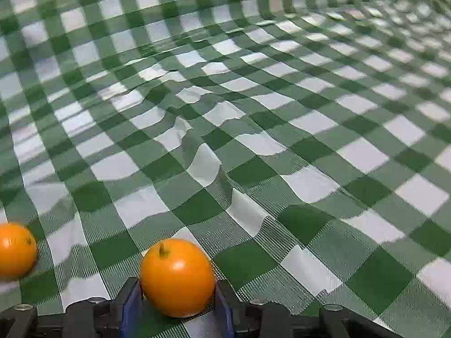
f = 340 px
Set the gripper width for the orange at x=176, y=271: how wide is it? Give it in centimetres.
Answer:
around 3.3 cm
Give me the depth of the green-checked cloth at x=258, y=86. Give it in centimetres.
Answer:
around 33.1 cm
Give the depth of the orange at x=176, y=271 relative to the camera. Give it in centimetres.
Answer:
around 12.8 cm
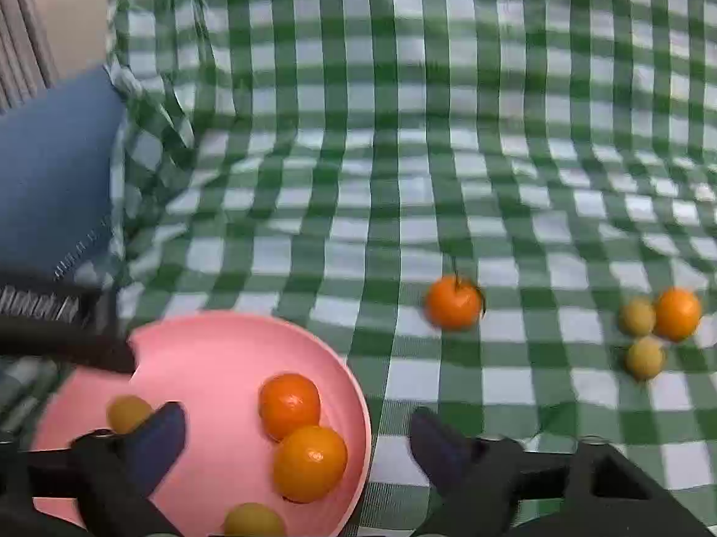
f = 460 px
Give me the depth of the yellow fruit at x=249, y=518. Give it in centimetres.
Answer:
around 19.8 cm
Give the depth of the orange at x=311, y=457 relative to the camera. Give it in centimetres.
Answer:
around 21.3 cm
